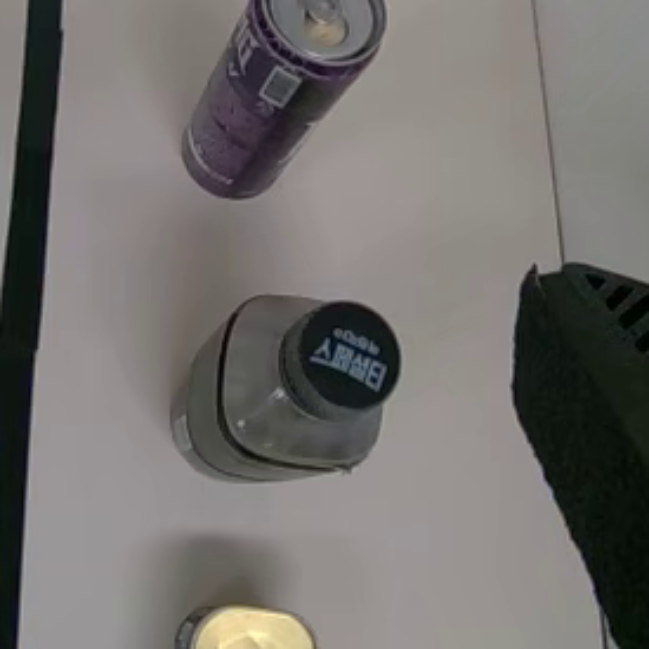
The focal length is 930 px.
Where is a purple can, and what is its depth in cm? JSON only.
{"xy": [307, 34], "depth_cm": 37.7}
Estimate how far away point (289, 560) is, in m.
0.455
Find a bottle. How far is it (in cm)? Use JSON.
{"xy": [282, 395], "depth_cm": 33.2}
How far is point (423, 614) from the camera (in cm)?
46.6
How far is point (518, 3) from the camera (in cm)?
61.5
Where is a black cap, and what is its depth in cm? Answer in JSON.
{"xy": [341, 355], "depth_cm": 31.8}
